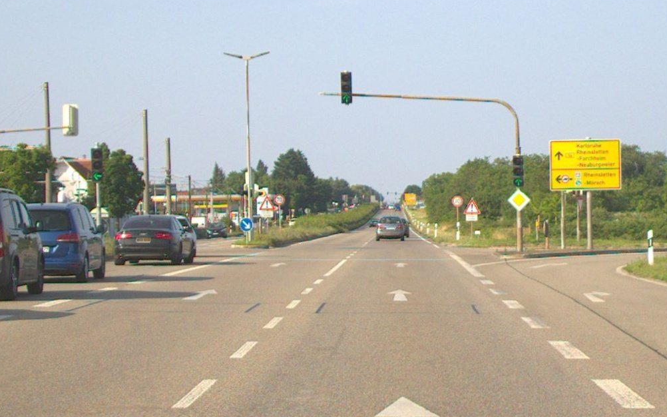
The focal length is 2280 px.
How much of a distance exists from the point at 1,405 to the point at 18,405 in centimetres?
12

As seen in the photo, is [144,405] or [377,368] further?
[377,368]

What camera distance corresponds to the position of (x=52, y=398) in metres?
17.9

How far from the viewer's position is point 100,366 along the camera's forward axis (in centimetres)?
2134

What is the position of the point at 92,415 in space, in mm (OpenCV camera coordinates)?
(-1738, 1481, 16501)

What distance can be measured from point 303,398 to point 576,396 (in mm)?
2214

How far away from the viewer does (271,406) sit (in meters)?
17.3

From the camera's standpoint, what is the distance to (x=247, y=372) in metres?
20.6

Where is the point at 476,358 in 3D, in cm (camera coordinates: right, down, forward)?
(143, 149, 2281)

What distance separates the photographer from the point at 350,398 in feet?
58.7

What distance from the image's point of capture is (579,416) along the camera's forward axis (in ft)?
54.2

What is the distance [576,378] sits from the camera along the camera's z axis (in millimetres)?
20194

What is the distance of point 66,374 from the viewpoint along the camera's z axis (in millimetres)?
20320

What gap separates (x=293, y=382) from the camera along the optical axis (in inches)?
772

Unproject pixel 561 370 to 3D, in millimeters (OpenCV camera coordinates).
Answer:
(2127, 1500, 21229)

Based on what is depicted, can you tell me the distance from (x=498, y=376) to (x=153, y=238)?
143ft

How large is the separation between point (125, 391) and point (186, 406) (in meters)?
1.49

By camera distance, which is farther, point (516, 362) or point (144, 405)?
point (516, 362)

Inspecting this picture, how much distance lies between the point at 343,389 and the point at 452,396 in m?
1.20

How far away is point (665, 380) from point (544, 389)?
138 cm
